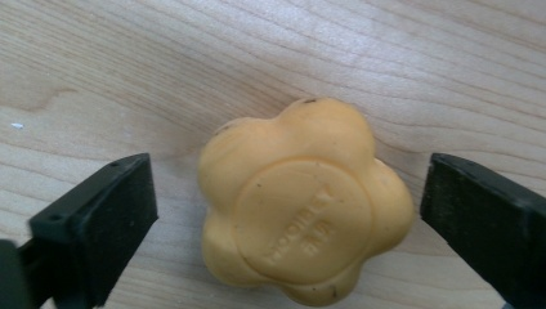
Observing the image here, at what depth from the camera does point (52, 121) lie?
9.8 cm

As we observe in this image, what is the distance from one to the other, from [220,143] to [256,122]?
12mm

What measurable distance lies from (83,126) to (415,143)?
120mm

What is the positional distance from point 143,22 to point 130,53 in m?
0.011

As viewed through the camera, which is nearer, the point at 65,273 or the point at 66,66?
the point at 65,273

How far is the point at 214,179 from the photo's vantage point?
73mm

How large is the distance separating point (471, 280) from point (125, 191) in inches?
5.26

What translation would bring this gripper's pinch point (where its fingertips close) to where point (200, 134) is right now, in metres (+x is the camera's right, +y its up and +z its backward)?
(-0.034, 0.016, 0.014)

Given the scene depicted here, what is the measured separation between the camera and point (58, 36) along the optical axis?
0.091m

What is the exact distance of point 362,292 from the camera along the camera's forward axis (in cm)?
11.5

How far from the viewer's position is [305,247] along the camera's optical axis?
73 mm

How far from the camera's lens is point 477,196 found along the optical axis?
6.9 cm

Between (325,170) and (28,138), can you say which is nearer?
(325,170)

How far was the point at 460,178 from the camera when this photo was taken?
0.074 metres

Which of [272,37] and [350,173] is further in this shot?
[272,37]

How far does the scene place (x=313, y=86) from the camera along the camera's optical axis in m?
0.094

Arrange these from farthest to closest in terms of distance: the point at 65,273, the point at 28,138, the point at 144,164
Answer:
the point at 28,138, the point at 144,164, the point at 65,273

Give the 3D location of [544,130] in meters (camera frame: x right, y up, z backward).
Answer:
(0.101, 0.009, -0.103)

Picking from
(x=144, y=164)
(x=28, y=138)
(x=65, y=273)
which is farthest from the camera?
(x=28, y=138)

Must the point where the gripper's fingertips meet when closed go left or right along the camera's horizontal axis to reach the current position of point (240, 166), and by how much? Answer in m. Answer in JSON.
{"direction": "left", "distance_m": 0.017}

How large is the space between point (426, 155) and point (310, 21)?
0.210 ft

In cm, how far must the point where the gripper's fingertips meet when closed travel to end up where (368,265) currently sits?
4.8

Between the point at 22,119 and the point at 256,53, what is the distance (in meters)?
0.086

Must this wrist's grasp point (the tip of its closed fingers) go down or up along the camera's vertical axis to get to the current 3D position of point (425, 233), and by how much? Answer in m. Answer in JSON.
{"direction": "down", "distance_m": 0.023}

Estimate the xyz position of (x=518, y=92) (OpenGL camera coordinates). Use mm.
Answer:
(88, 22, -99)

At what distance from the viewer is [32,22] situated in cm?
9.0

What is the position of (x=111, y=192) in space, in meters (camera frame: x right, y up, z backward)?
(-0.036, -0.008, -0.062)
